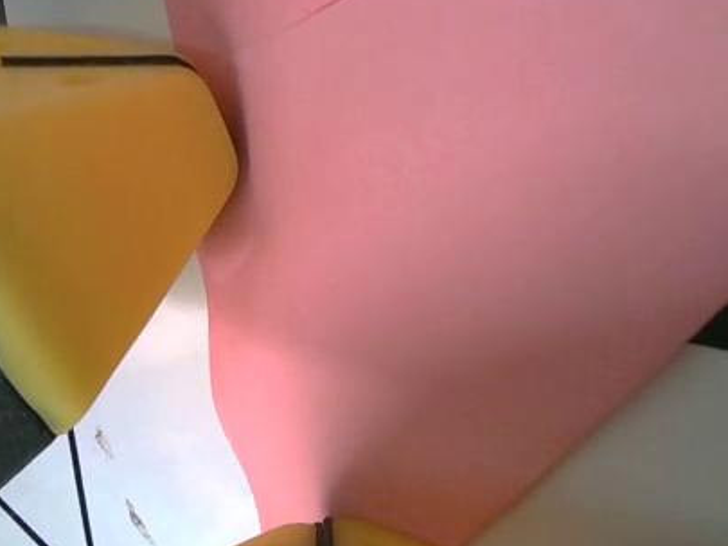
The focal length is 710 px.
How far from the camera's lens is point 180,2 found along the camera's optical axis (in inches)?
3.61

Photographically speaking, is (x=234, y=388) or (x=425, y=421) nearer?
(x=425, y=421)

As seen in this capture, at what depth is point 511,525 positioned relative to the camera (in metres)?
0.074

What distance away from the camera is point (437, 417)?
0.077 meters

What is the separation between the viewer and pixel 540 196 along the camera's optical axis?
0.063 m

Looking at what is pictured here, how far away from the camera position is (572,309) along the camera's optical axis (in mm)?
64

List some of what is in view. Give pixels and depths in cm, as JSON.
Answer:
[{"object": "paper", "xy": [545, 221], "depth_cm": 6.3}]

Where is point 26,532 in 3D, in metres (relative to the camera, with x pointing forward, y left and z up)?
(0.197, 0.098, -0.076)

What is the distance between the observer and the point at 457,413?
75 mm

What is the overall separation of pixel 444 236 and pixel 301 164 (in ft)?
0.069

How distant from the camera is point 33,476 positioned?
0.180 meters

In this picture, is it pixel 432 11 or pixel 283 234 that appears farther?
pixel 283 234

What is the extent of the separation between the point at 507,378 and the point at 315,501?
1.55 inches

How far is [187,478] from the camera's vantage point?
4.75 inches

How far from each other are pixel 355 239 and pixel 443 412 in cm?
2.1

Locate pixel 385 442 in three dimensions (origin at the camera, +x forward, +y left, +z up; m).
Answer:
(0.084, -0.002, -0.020)

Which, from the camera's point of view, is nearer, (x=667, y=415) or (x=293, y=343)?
(x=667, y=415)
